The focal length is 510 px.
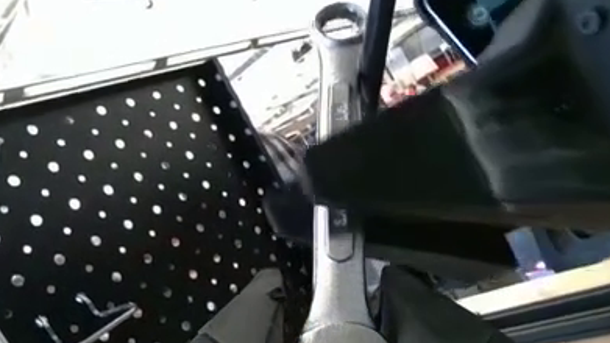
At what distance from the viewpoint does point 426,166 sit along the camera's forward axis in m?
0.10

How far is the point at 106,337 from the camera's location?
0.28m

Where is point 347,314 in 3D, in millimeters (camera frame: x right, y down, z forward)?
(8, 27, 94)

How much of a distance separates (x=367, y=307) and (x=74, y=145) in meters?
0.27

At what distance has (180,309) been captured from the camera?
32.5cm

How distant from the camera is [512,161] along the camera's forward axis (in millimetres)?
103

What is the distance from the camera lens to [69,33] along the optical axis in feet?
10.52

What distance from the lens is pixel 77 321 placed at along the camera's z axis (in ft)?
0.90

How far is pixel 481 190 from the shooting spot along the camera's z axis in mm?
100

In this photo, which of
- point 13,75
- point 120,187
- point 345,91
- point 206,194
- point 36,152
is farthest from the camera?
point 13,75

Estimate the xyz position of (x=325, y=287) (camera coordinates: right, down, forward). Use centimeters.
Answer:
(0.4, 2.3, 10.0)

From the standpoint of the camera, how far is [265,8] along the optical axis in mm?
4211

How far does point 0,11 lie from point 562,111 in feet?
11.46

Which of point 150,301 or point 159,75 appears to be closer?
point 150,301

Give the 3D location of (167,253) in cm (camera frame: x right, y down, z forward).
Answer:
(-9.2, 5.5, 33.5)

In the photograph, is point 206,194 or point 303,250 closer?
point 206,194

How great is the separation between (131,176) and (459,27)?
0.24 m

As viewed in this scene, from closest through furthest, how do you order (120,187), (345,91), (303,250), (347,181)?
(347,181), (345,91), (120,187), (303,250)

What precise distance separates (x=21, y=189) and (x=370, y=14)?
0.24 metres

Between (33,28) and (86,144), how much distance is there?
3.25 metres

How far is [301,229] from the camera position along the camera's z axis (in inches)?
4.48

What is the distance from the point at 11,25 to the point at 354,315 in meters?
3.50

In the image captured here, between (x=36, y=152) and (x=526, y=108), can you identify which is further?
(x=36, y=152)
